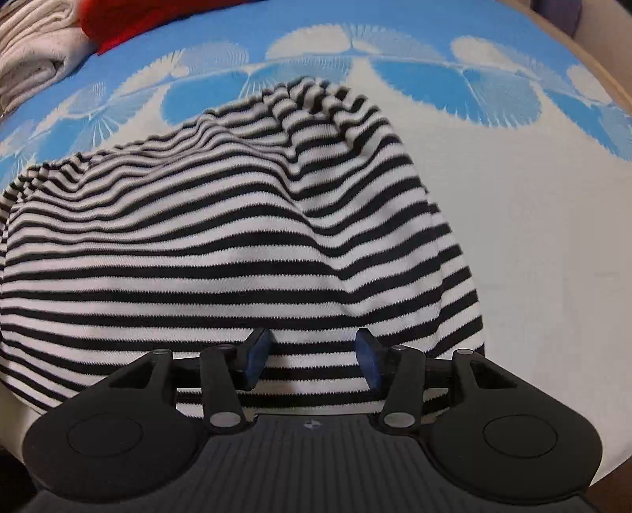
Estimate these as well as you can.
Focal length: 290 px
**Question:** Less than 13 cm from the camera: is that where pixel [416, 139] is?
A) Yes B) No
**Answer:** B

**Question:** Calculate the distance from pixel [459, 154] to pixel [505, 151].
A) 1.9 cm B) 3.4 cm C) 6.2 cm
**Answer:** C

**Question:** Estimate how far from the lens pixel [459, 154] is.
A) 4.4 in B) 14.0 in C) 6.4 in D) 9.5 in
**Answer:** D

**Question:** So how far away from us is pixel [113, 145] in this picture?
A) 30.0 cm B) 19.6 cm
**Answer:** A

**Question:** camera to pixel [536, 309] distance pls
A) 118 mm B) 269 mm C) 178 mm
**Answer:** C

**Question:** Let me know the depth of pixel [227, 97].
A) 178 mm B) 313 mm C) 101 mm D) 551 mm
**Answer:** B

